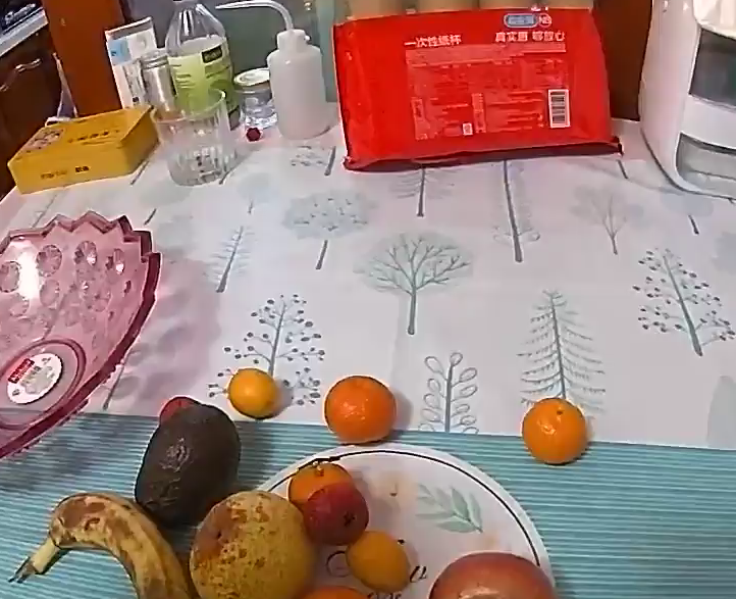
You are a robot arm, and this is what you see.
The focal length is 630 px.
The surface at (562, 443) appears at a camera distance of 35.9 centimeters.
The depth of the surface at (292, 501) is 34.3 centimeters.
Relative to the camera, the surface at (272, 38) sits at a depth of 75.0 centimeters.
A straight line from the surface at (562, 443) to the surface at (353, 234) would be 29.0 centimeters long.
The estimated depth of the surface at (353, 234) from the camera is 57.3 centimeters.
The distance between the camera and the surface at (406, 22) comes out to 57.7 centimeters.
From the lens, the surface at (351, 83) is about 60.5 centimeters away.
